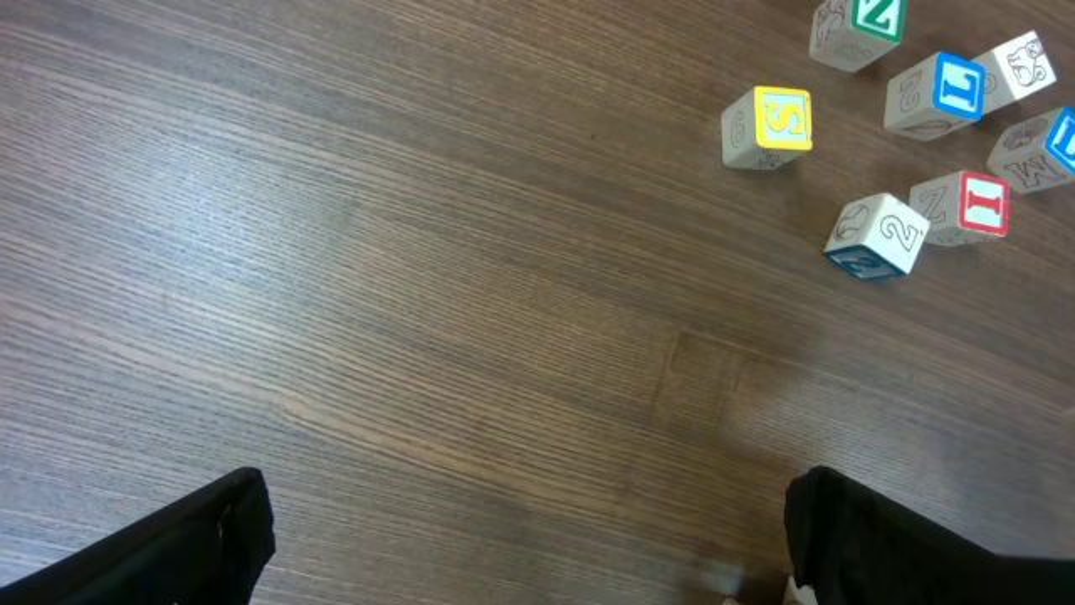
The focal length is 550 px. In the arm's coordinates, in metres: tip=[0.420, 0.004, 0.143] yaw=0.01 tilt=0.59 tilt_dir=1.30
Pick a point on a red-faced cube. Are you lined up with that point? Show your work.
Red-faced cube: at (964, 200)
Where the gripper would land: (474, 414)
Gap right in the picture ≈ 0.240 m
Gap up in the picture ≈ 0.107 m
Picture right, in the arm's axes = (cos(yaw), sin(yaw)) = (cos(0.01), sin(0.01)) = (1.000, 0.010)
Picture up, in the arm's axes = (-sin(yaw), cos(yaw)) = (-0.010, 1.000)
Move = gap right * picture right + gap up * picture up = 0.240 * (1.000, 0.010) + 0.107 * (-0.010, 1.000) = (0.239, 0.109) m
New position = tip + move = (0.420, 0.004) + (0.239, 0.109) = (0.659, 0.113) m
Length of the move = sqrt(0.239^2 + 0.109^2) = 0.263 m
Lined up (within 0.02 m)? 0.263 >= 0.02, so no
